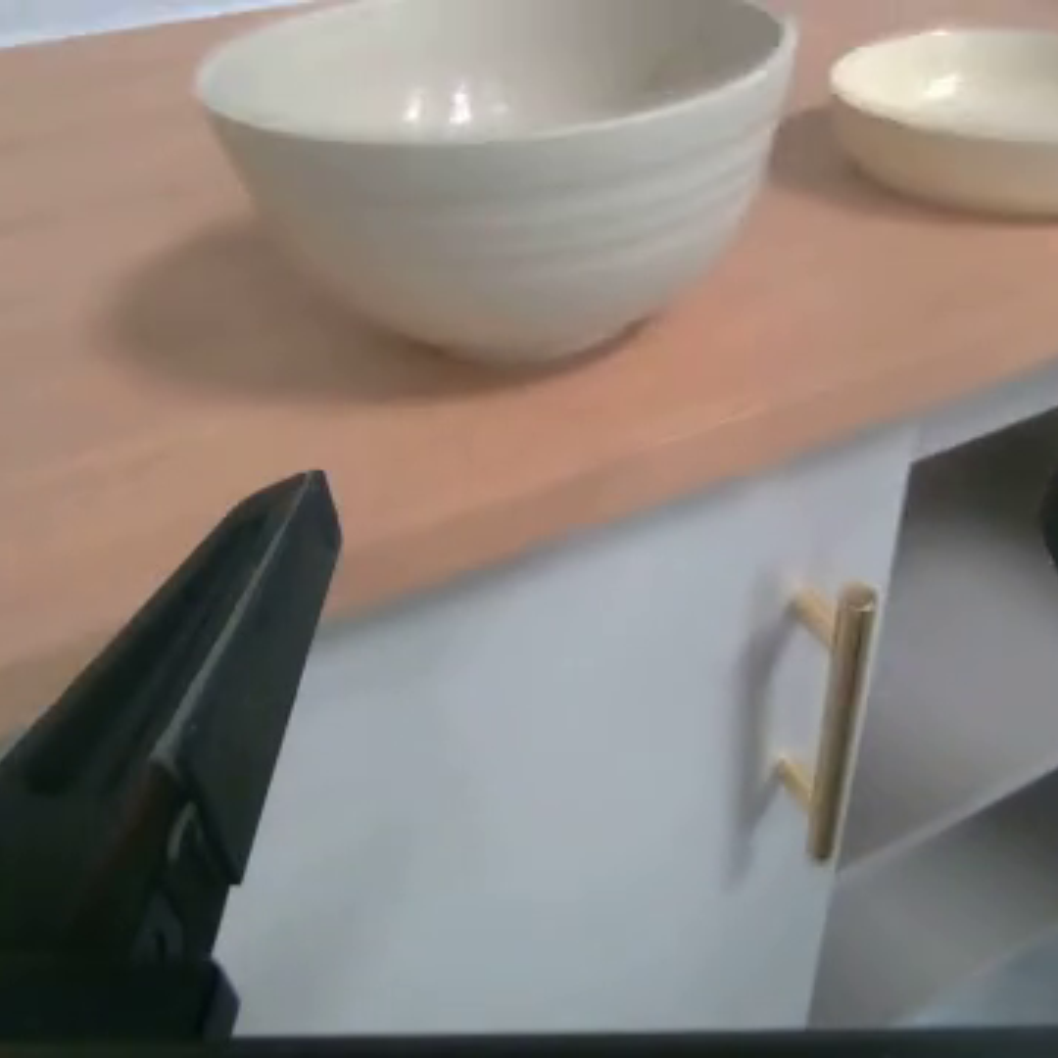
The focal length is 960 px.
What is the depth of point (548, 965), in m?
0.367
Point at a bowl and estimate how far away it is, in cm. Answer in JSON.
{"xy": [512, 174], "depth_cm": 18.4}
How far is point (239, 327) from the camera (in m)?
0.271
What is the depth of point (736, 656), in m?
0.300
